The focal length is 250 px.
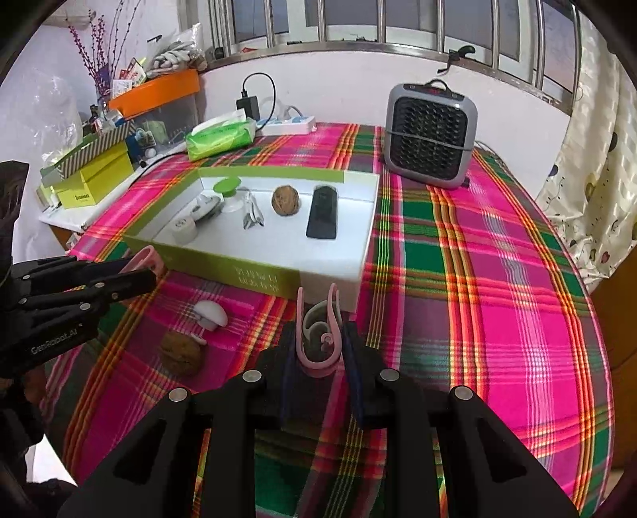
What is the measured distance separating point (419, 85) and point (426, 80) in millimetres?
296

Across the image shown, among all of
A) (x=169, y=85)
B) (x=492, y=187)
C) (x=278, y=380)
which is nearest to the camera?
(x=278, y=380)

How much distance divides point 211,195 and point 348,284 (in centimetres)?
24.5

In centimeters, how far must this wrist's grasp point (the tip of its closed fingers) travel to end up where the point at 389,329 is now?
5.8

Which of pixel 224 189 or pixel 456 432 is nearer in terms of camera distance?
pixel 456 432

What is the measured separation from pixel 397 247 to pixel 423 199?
3.94 inches

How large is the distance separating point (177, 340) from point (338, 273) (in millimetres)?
129

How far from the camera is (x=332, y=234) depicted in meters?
0.216

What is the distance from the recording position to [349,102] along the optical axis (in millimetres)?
495

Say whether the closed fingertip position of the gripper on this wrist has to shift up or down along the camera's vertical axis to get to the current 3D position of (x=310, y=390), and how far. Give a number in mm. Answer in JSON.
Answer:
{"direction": "down", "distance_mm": 37}

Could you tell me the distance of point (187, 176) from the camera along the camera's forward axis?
0.898ft

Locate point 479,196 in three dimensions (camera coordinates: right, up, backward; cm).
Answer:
(22.7, 9.9, -27.9)

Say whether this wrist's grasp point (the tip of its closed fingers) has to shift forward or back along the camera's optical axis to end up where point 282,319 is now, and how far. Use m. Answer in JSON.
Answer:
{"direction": "forward", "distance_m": 0.041}

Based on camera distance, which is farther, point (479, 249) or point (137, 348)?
point (479, 249)

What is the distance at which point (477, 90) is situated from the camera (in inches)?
14.22

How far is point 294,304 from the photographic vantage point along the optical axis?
0.583ft

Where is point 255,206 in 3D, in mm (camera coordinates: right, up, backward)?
(-65, 63, -246)

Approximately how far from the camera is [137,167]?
47.3 centimetres

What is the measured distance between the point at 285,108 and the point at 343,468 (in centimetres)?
69.7

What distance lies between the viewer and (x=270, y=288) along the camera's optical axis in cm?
17.4

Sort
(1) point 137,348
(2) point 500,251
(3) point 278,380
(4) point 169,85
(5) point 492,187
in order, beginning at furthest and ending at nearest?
(4) point 169,85, (5) point 492,187, (2) point 500,251, (1) point 137,348, (3) point 278,380

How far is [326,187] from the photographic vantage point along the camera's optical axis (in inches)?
9.52

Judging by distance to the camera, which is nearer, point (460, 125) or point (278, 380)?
point (278, 380)

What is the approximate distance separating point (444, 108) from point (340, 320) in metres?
0.268

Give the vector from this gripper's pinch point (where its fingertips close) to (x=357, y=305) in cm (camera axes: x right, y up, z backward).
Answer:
(2.6, 1.1, -3.5)

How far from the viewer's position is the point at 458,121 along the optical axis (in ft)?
0.698

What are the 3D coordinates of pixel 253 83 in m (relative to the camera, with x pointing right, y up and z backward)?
(-0.171, 0.494, -0.505)
